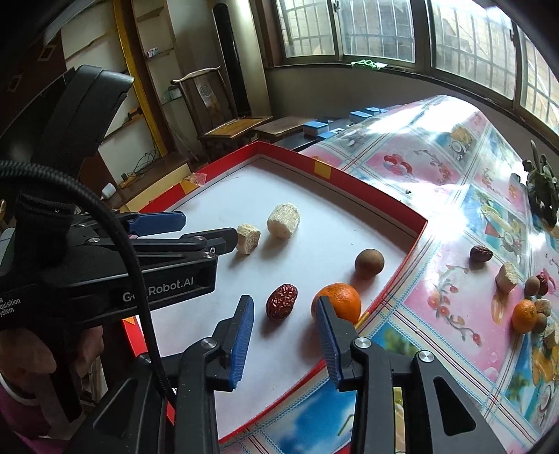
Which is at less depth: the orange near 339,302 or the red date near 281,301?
the orange
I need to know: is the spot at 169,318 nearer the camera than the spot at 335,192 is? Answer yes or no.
yes
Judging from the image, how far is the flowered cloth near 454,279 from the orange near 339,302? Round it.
0.13 m
